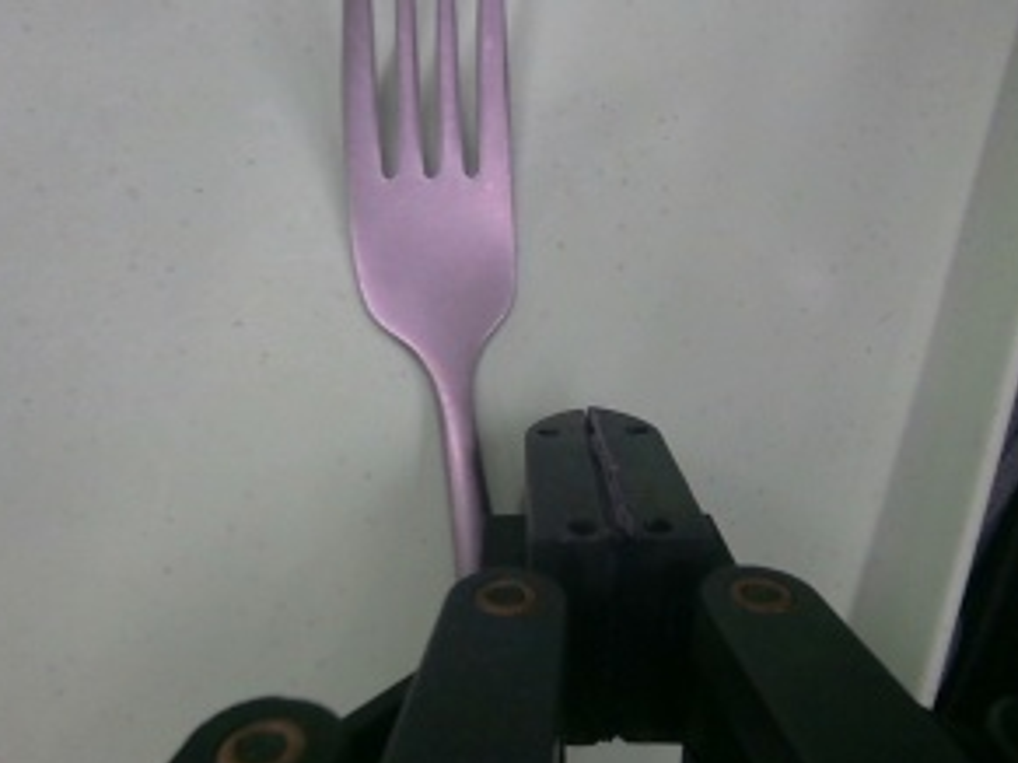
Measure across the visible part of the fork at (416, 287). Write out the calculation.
Actual span ≈ 2.3 cm
Endpoints: (361, 290), (515, 283)
Apparent span = √((515 - 361)² + (290 - 283)²) = 154 px
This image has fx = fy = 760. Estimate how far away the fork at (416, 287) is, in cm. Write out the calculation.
Distance from the camera = focal length · actual span / apparent span = 760 · 2.3 / 154 = 11.4 cm
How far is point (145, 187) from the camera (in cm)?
10.4
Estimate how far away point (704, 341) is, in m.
0.12
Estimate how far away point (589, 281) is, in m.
0.12
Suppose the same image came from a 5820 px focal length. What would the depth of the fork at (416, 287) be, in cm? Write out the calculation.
Distance from the camera = focal length · actual span / apparent span = 5820 · 2.3 / 154 = 86.9 cm
